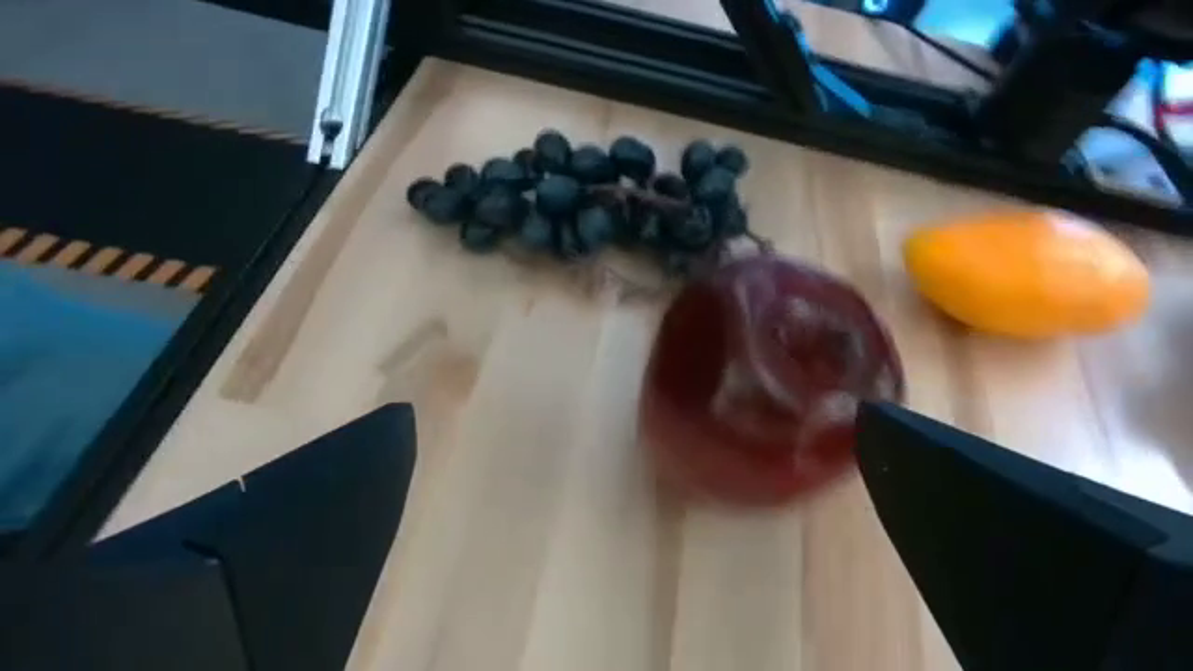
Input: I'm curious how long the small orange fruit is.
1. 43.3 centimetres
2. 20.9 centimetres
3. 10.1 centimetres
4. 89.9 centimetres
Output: 3. 10.1 centimetres
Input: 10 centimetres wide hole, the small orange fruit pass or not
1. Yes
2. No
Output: 1. Yes
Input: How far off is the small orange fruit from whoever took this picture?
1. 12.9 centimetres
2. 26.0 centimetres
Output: 2. 26.0 centimetres
